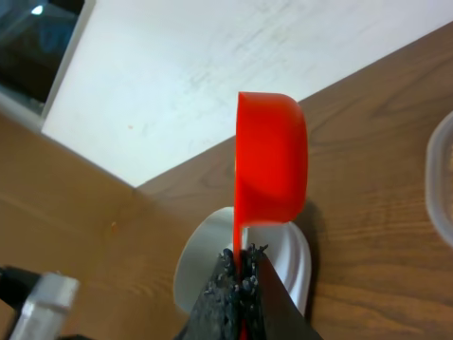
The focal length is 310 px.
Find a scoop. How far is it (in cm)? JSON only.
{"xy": [270, 179], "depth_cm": 9.3}
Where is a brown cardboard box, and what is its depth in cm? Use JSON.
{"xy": [26, 200], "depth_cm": 90.0}
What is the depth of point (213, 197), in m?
0.59
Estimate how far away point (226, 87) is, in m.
0.57
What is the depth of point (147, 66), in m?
0.59
